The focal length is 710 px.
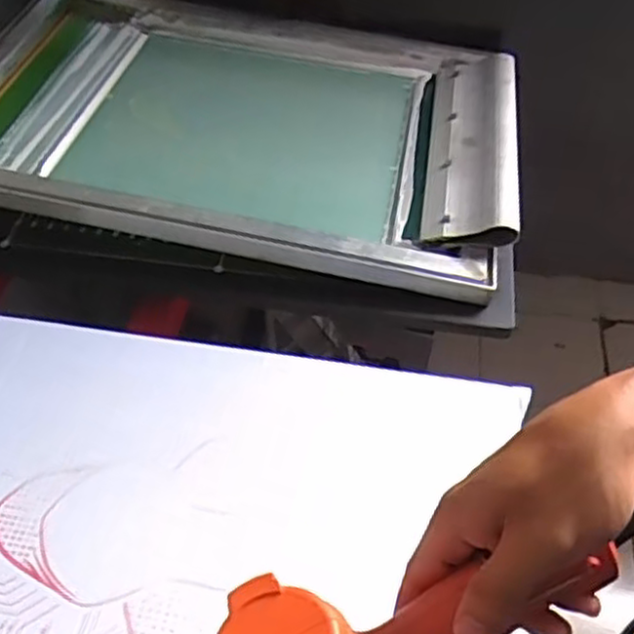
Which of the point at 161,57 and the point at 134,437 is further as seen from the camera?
the point at 161,57

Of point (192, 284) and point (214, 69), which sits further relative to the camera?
point (214, 69)

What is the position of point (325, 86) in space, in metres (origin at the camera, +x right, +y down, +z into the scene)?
(0.011, -0.329, 1.024)

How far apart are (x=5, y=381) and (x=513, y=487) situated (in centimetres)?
51.6

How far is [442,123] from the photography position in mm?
918

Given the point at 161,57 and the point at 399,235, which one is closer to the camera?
the point at 399,235

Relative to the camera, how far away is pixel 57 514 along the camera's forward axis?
1.869ft

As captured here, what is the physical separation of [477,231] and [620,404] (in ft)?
1.49

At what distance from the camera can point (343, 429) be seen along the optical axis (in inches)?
26.60

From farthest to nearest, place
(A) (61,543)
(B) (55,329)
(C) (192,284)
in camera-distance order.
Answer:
(C) (192,284) → (B) (55,329) → (A) (61,543)

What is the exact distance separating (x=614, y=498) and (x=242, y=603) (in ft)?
0.54

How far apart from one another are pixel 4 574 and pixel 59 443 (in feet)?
0.40

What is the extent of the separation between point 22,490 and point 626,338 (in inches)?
72.57

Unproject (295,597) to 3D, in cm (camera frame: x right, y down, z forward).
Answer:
(-1.0, 12.4, 31.3)

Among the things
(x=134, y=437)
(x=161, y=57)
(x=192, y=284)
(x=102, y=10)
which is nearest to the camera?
(x=134, y=437)

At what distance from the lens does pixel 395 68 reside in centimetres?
105.0

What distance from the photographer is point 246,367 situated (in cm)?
68.9

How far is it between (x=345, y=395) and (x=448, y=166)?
0.33m

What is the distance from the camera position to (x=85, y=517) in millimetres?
578

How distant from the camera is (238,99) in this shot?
97.2 centimetres

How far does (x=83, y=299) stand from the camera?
31.56 inches

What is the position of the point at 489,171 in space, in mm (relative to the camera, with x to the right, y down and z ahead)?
(194, -165, 822)

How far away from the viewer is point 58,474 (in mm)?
599
